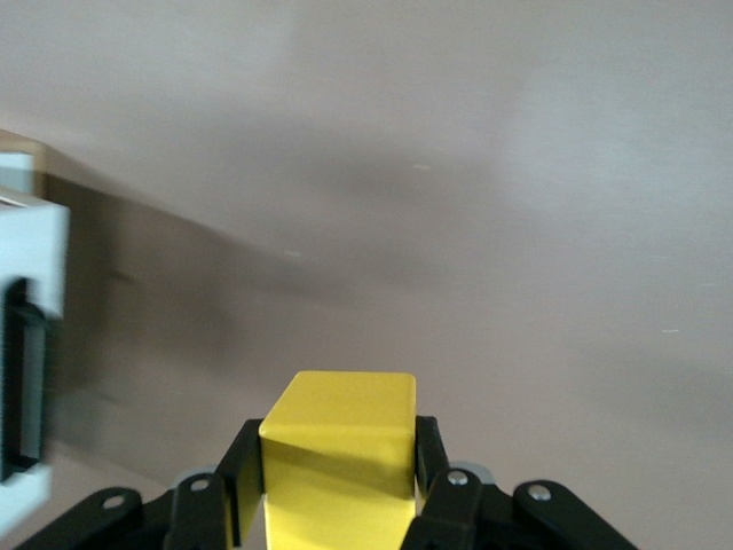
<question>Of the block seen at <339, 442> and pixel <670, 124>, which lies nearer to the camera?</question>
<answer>The closer one is the block seen at <339, 442>.</answer>
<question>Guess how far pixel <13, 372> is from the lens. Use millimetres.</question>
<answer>The depth is 359 mm.</answer>
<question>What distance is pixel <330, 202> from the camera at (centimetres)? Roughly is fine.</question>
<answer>The depth is 42 cm.</answer>
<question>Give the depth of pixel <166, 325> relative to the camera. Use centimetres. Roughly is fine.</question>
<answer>About 51 cm.</answer>
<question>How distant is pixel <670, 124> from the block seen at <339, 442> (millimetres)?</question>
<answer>Close to 353 mm.</answer>
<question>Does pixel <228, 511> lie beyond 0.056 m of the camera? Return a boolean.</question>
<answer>true</answer>
